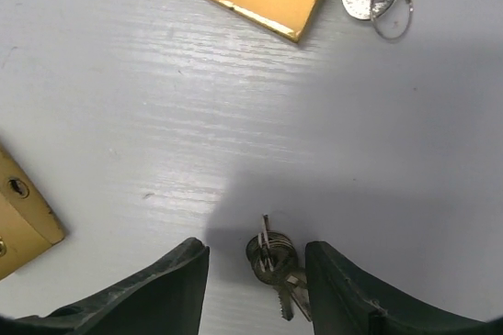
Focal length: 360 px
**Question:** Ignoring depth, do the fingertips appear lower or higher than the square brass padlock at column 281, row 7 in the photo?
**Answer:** lower

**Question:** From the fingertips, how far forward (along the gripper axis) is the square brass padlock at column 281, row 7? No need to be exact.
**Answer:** about 4cm

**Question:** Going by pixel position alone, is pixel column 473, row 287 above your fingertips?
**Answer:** no

